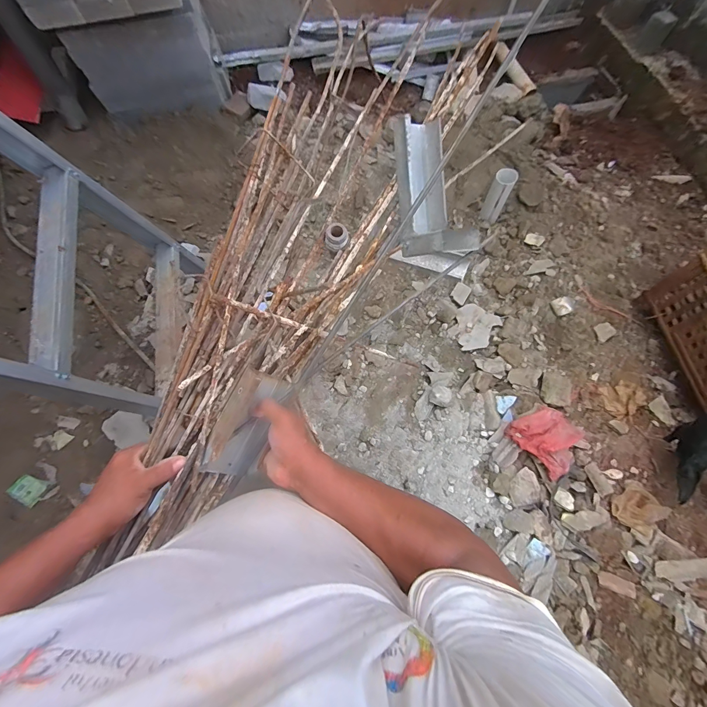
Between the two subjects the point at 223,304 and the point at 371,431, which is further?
the point at 371,431

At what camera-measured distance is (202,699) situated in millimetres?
170

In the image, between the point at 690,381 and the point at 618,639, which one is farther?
the point at 690,381

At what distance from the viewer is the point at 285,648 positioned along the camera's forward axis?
0.643 ft

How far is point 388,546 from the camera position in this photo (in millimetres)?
368

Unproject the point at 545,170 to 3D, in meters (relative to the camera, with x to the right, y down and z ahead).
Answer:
(1.052, -1.007, 1.913)

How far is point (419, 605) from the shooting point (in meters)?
0.25

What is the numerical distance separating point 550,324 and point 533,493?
0.77 metres

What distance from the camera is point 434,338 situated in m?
1.57

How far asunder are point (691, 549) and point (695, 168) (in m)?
1.84

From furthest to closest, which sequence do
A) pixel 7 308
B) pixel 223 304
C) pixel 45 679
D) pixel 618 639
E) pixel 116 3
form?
1. pixel 7 308
2. pixel 116 3
3. pixel 618 639
4. pixel 223 304
5. pixel 45 679

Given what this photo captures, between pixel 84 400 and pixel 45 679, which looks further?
pixel 84 400

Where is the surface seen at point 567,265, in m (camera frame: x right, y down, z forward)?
(1.079, -0.442, 1.754)

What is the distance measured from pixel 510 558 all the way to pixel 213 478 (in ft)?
4.05

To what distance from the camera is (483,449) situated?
141.5 centimetres

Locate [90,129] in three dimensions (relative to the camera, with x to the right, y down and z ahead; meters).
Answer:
(-1.500, -1.274, 1.985)

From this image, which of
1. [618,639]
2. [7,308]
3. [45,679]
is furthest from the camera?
[7,308]

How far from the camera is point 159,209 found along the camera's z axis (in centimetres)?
186.1

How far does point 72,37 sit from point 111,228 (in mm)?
800

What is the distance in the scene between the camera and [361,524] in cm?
39.0

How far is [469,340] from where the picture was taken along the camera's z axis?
1.56 meters

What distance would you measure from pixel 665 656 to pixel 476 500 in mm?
760

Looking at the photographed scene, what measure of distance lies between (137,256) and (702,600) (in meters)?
2.72
